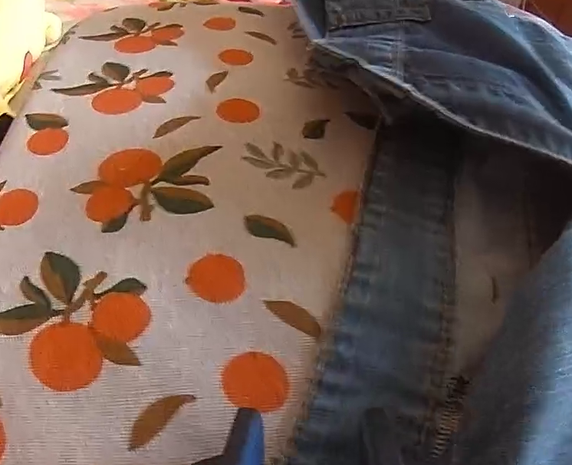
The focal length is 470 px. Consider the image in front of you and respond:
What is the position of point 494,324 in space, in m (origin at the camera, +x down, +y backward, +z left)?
(0.031, -0.153, -0.073)

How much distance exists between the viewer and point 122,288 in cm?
15.3

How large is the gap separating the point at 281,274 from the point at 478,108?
0.112 metres

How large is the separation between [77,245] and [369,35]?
171mm

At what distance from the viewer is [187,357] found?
0.140m

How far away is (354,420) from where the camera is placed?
0.427 feet

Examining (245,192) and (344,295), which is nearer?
(344,295)

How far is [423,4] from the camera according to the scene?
235mm

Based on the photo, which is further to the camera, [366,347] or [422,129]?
[422,129]

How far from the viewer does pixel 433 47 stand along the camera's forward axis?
0.725ft

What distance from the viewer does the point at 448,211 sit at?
181 millimetres

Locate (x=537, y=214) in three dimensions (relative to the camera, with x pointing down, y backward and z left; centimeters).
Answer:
(-1.0, -17.5, -10.2)

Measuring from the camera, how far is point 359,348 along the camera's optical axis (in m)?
0.146

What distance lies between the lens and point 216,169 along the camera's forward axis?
196 mm

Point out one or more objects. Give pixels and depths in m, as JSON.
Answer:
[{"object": "orange-print cover", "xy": [108, 255], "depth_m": 0.161}]

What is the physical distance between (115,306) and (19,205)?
68 mm

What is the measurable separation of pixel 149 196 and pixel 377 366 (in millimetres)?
107

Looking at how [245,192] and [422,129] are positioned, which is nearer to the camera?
[245,192]
